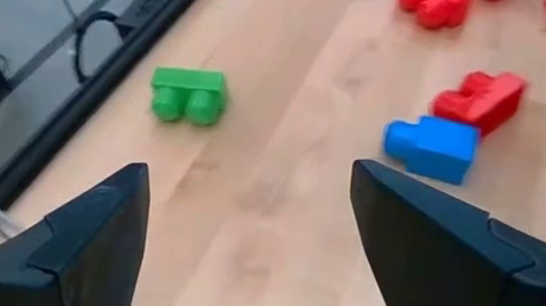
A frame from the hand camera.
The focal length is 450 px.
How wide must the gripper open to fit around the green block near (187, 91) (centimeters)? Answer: Around 4.2 centimeters across.
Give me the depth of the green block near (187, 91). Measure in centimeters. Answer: The green block near (187, 91) sits about 38.6 centimeters away.
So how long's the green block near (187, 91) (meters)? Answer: Roughly 0.063 meters.
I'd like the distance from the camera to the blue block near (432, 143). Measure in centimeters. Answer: 31.3 centimeters.
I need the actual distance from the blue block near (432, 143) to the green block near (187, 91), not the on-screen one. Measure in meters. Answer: approx 0.193 meters
